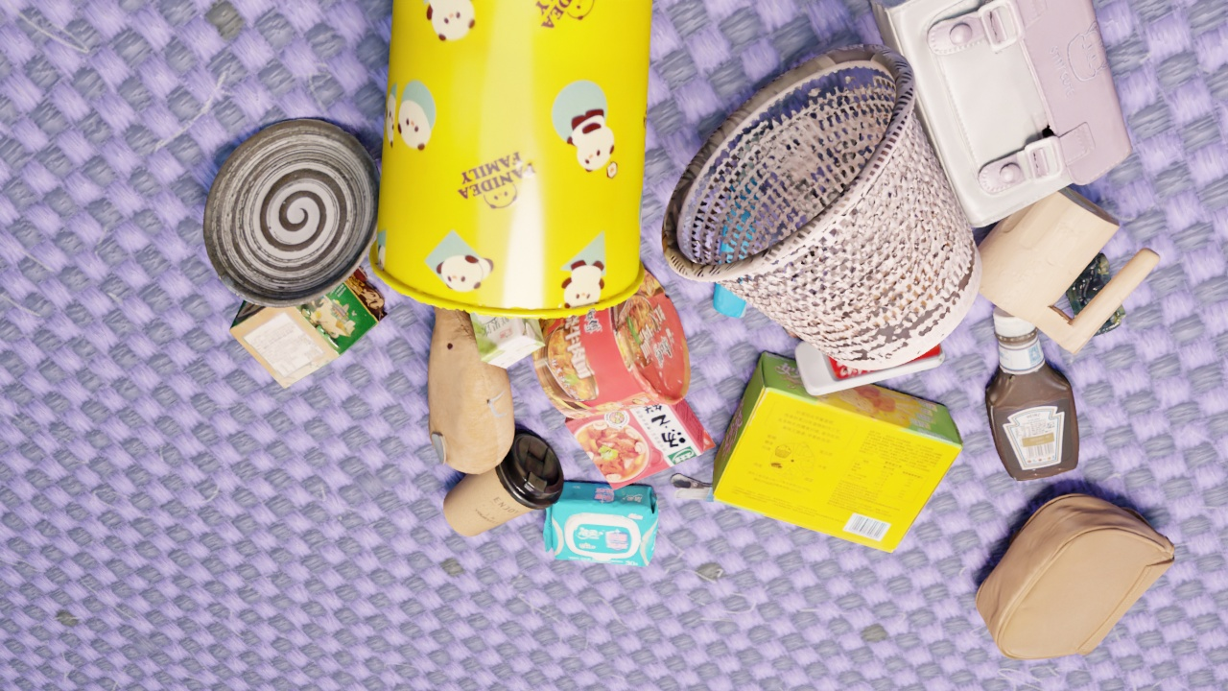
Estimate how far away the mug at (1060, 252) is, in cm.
75.8
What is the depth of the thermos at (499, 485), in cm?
97.6
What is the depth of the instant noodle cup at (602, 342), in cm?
84.5
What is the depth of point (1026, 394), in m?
0.845
